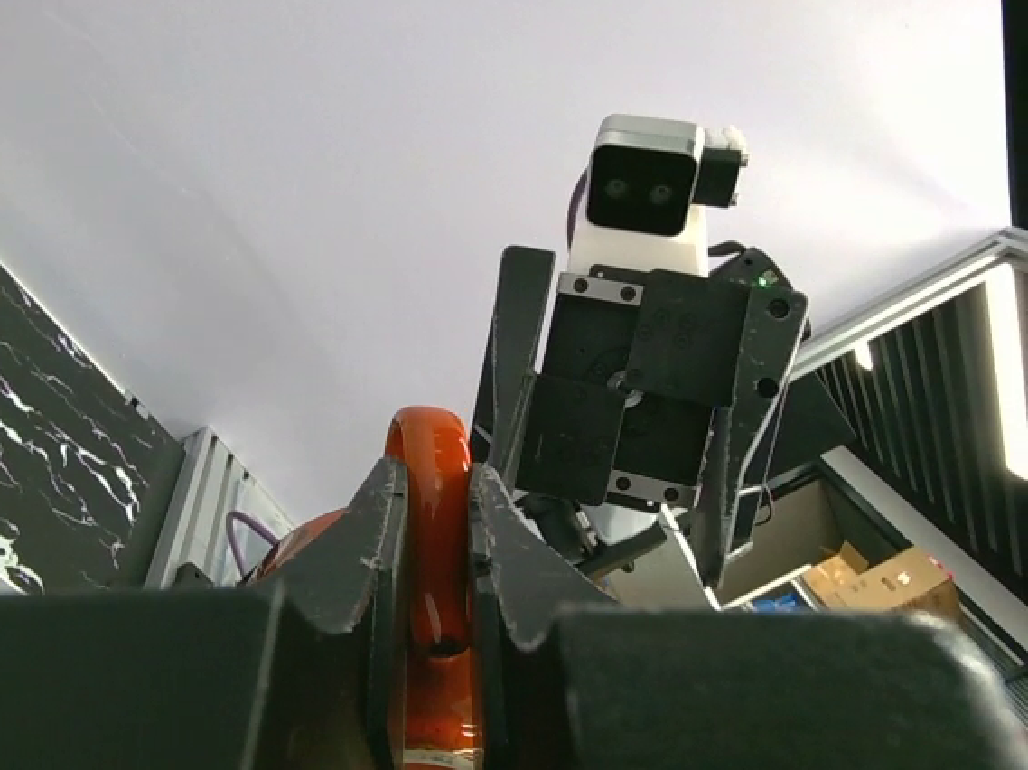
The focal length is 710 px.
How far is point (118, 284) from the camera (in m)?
0.696
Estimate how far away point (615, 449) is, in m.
0.291
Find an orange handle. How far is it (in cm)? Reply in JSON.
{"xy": [427, 438], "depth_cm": 14.0}
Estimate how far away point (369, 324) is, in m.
0.765
